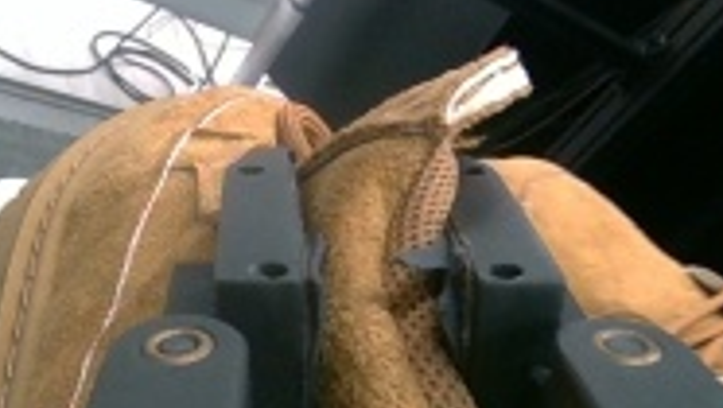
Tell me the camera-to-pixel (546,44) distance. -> 1624 millimetres.
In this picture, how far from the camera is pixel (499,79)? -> 114 millimetres.
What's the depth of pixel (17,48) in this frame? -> 1801 millimetres.
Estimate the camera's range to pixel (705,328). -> 307 millimetres.
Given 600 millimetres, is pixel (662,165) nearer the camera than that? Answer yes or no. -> No.
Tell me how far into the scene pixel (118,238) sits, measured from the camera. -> 153 millimetres.
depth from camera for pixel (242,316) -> 84 millimetres.
